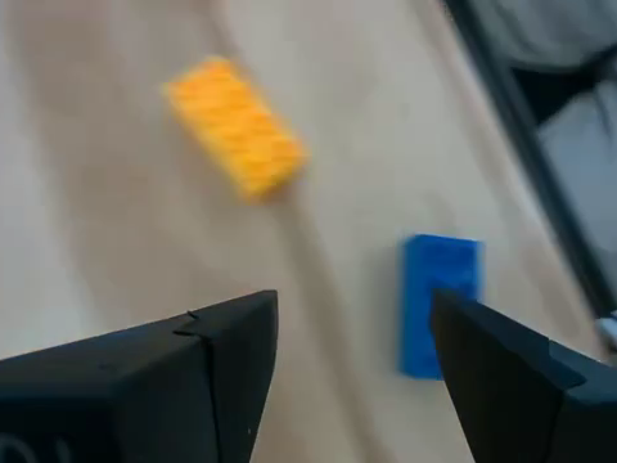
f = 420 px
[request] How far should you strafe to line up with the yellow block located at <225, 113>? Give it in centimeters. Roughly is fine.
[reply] 5 cm left
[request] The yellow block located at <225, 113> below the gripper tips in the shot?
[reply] No
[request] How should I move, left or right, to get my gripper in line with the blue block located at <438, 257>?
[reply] Right
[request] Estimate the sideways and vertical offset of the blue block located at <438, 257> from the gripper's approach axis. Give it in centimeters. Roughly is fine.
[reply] 5 cm right / 2 cm down
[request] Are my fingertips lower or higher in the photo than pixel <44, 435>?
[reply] Higher
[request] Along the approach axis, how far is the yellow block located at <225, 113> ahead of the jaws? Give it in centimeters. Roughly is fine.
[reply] About 11 cm
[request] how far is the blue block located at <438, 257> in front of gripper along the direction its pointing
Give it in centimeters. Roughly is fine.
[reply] About 9 cm
